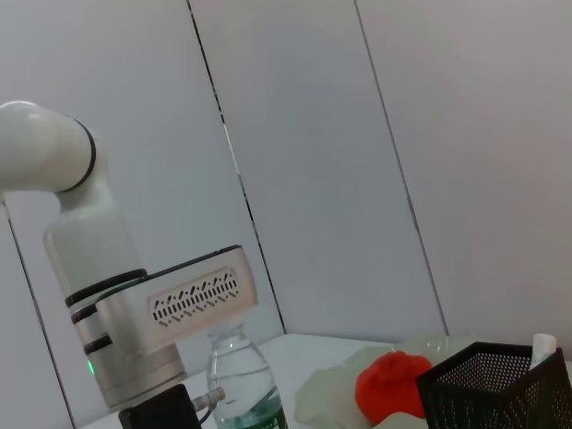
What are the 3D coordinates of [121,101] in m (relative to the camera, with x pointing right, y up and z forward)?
(-0.285, 0.195, 0.975)

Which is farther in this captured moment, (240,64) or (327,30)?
(240,64)

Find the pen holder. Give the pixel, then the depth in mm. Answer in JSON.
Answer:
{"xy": [494, 393], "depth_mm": 341}

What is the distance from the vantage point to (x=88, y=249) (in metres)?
0.402

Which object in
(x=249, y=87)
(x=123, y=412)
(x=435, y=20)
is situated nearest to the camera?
(x=123, y=412)

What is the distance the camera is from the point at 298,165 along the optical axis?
36.97 inches

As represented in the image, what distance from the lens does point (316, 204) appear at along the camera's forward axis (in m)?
0.922

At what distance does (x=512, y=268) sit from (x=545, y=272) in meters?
0.040

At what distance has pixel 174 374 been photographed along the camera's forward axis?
0.395 m

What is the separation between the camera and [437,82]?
0.679m

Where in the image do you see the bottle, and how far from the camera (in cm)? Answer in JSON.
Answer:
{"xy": [242, 384], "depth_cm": 47.7}

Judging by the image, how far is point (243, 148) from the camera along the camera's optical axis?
1.056 meters

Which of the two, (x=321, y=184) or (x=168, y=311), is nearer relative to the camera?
(x=168, y=311)

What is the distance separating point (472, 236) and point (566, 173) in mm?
144

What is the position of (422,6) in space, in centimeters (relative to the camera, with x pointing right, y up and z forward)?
(16.3, 24.9, 67.2)

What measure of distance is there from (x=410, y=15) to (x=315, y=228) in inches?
14.99

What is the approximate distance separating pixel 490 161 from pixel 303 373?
40.4cm

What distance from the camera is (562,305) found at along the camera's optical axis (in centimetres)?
61.0

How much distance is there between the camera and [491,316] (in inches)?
27.20
